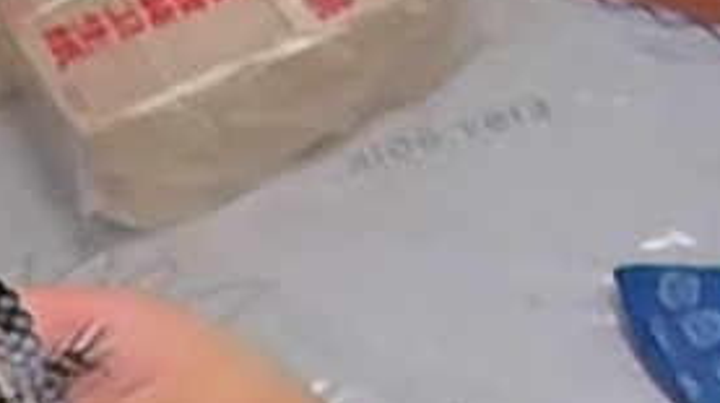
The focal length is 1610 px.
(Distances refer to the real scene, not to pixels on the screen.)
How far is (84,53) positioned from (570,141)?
17.26 inches

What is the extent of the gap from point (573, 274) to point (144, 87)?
1.291 feet

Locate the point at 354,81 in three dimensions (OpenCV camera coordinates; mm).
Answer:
(-4, -106, 1440)

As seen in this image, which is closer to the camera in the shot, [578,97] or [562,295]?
[562,295]

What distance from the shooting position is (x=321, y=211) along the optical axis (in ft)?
4.829

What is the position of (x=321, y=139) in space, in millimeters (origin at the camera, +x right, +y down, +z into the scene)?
(-34, -56, 1461)

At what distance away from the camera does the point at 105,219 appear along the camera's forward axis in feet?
4.715

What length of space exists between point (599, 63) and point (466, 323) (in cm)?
32.7

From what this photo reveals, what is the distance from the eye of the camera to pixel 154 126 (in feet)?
4.516

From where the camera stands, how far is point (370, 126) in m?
1.516

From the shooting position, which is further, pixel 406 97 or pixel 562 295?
pixel 406 97

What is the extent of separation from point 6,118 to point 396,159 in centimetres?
35.9

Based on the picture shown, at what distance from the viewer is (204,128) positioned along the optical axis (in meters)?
1.386

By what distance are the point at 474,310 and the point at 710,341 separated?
198 millimetres

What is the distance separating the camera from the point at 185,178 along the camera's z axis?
4.677ft

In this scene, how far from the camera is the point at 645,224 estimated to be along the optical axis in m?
1.402

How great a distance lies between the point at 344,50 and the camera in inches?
55.73

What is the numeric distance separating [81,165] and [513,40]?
0.433 meters

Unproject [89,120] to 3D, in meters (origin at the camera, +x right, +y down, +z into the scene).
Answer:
(-0.224, -0.068, 1.379)

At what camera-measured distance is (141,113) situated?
1.368 m
